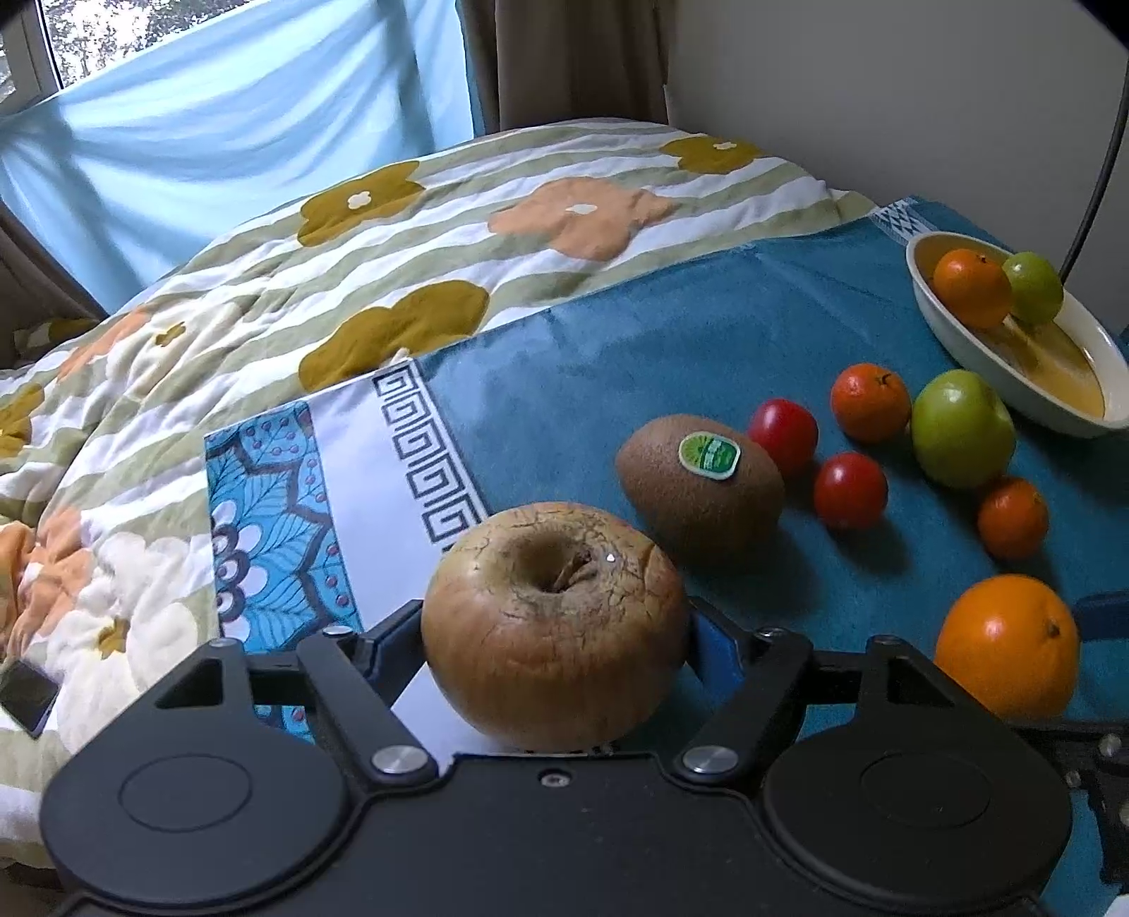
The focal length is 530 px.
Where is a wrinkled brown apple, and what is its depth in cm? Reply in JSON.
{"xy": [554, 635], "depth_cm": 11.1}
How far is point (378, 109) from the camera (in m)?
1.08
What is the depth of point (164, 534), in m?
0.47
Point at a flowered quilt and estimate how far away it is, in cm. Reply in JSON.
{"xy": [353, 283], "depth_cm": 69.6}
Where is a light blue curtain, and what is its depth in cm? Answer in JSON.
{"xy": [248, 120], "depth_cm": 90.8}
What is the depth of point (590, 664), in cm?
11.0
